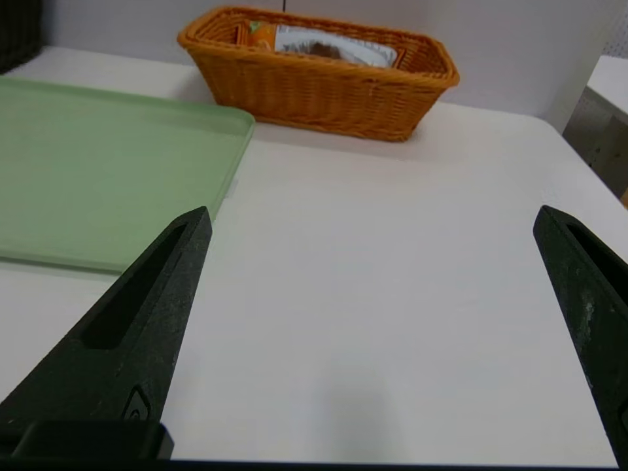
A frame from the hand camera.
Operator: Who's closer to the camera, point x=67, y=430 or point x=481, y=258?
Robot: point x=67, y=430
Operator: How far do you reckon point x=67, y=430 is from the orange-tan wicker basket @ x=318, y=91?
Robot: 426 mm
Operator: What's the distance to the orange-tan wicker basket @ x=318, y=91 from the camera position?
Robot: 443 mm
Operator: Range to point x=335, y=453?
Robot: 204 mm
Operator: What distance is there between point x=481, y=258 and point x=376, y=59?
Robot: 288 mm
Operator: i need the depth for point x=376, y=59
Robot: 502 mm
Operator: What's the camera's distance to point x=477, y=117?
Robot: 582 mm
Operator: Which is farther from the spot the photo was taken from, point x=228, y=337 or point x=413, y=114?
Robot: point x=413, y=114
